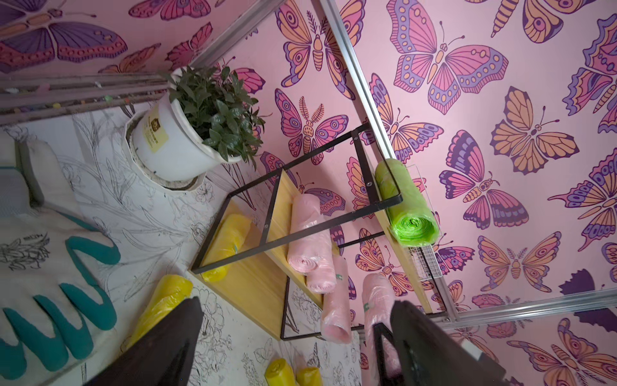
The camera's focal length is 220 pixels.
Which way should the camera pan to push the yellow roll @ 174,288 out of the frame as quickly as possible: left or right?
Right
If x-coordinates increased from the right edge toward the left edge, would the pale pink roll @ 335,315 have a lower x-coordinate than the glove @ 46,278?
Yes
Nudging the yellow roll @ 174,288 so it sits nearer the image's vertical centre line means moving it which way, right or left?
Right
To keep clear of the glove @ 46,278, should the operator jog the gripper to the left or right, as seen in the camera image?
Right
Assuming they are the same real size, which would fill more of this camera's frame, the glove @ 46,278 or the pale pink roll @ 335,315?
The glove
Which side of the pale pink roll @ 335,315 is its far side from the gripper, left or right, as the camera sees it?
Right
